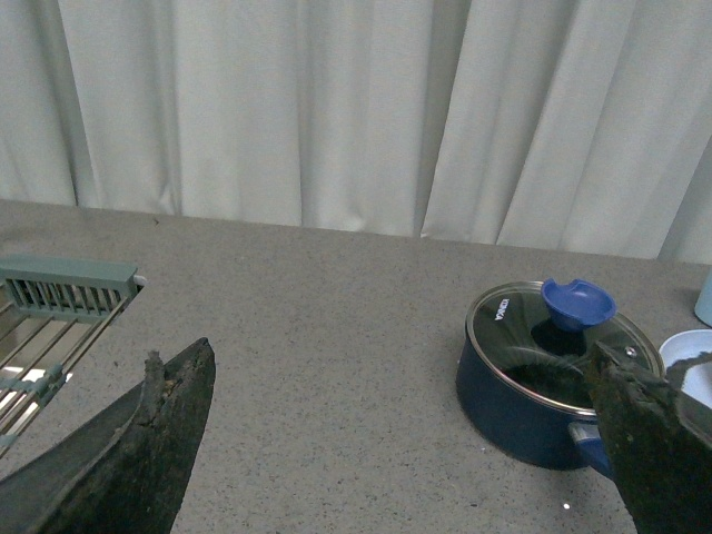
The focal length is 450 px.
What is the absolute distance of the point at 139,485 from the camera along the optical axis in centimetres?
7.1

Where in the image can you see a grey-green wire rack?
(50,323)

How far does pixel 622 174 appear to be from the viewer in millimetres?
653

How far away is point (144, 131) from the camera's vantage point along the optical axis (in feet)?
2.23

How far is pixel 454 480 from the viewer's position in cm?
38.1

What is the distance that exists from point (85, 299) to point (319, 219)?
367mm

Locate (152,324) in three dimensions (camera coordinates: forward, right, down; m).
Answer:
(0.526, -0.241, 0.060)

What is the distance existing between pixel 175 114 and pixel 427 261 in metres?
0.44

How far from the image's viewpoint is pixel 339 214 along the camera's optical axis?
73.1cm

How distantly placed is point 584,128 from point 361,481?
0.54 meters

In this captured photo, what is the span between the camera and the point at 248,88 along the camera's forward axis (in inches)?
24.58

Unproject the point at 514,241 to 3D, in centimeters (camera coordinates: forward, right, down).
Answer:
(72.9, 26.2, -5.3)

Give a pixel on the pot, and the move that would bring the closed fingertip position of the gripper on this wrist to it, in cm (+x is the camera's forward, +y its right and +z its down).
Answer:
[517, 402], offset (25.9, 12.2, 8.6)

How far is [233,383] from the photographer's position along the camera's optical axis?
1.489 feet

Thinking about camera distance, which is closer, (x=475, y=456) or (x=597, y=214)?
(x=475, y=456)

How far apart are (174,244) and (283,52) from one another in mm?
321

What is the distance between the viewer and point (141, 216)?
0.74 metres

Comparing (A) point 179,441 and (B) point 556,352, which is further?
(B) point 556,352

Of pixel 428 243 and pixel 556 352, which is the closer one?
pixel 556 352
